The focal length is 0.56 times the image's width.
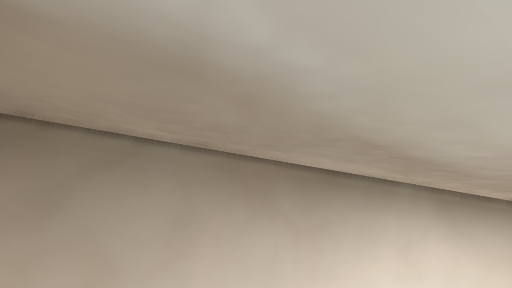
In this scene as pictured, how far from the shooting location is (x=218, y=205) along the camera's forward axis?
3.858 feet

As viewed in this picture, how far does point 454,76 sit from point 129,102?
59.2 cm

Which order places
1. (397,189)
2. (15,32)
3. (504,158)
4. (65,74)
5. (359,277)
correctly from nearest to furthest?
(15,32) < (65,74) < (504,158) < (359,277) < (397,189)

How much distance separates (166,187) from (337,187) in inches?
28.21

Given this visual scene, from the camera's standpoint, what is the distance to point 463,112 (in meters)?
0.407

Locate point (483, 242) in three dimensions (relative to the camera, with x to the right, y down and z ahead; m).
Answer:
(1.035, 0.448, 1.324)

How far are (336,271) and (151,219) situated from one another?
2.558 ft

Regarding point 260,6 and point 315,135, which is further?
point 315,135

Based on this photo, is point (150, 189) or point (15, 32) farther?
point (150, 189)

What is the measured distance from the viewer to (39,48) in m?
0.414

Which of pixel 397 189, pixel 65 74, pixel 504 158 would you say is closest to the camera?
pixel 65 74

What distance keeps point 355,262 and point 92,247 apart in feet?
3.424

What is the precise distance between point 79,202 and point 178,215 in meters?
0.371

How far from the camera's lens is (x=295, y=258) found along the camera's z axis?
1.190 meters

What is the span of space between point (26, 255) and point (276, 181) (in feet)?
3.159

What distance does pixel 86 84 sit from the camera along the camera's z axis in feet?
1.820

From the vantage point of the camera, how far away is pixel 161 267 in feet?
3.644

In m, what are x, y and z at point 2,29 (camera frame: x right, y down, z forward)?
(-0.323, -0.146, 0.370)

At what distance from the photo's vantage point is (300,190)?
1.235 m

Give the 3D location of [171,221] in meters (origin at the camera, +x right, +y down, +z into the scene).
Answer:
(-0.331, 0.304, 1.140)

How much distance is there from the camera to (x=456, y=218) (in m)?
1.322

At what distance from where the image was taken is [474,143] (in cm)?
54.6
